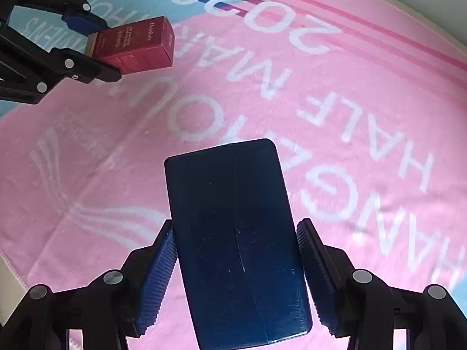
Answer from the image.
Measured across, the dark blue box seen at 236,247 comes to 4.8 cm.
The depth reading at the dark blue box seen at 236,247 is 10.1 cm.
